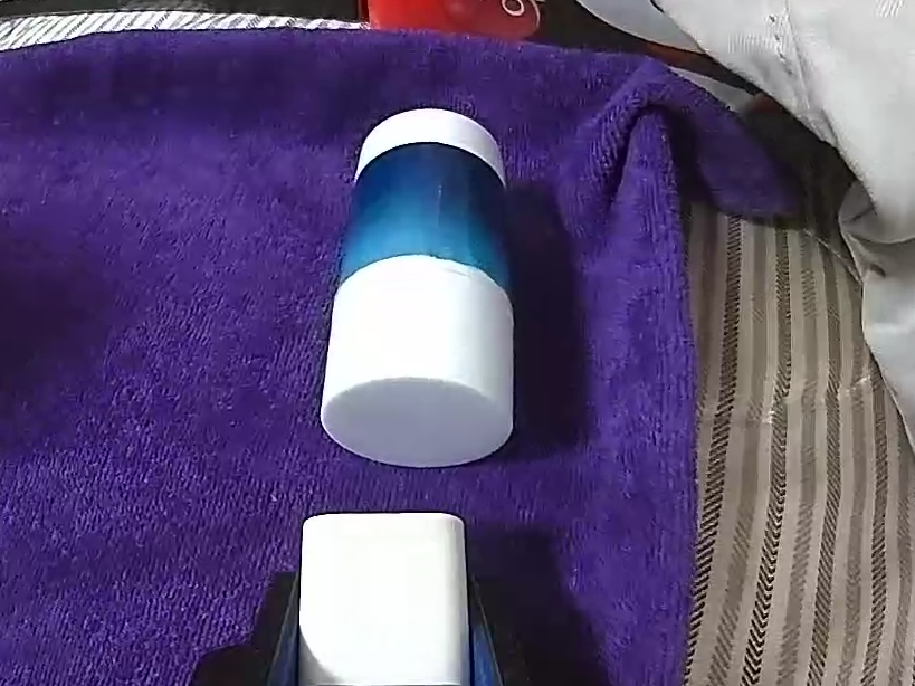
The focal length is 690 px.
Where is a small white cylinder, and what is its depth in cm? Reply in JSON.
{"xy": [417, 388], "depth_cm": 11.5}
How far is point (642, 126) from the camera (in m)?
0.146
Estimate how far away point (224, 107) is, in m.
0.184
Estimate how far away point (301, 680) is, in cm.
10.0
